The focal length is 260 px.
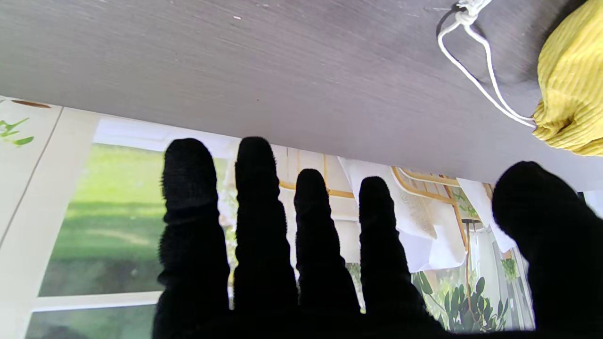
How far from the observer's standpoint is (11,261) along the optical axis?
9.43 inches

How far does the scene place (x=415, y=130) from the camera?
333mm

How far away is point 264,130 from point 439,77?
0.212 m

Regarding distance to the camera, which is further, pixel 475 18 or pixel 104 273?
pixel 104 273

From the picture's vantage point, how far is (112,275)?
0.272 m

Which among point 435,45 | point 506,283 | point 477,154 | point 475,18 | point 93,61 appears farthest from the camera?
point 506,283

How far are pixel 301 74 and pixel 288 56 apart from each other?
0.079ft

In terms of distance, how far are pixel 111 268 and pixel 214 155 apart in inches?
6.91

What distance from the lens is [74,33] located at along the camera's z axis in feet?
0.591

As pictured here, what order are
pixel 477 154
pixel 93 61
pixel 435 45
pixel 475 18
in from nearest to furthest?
pixel 475 18 → pixel 435 45 → pixel 93 61 → pixel 477 154

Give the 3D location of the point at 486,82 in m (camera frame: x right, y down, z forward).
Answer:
(0.159, -0.075, 0.228)

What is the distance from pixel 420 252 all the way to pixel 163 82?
52.7 centimetres

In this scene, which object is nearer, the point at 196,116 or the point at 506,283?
the point at 196,116

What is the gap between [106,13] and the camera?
0.163 m

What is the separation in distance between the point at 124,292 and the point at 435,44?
374mm

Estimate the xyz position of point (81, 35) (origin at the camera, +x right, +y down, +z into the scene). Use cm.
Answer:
(-16.3, -9.5, 18.2)

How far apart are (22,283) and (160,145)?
190 mm

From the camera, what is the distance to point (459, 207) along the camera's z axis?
0.641 m

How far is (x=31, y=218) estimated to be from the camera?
25.7 cm

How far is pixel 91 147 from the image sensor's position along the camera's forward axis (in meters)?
0.308

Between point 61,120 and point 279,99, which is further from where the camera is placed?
point 61,120

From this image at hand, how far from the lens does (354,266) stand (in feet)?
1.424

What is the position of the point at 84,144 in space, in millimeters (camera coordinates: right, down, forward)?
(-268, -27, 306)
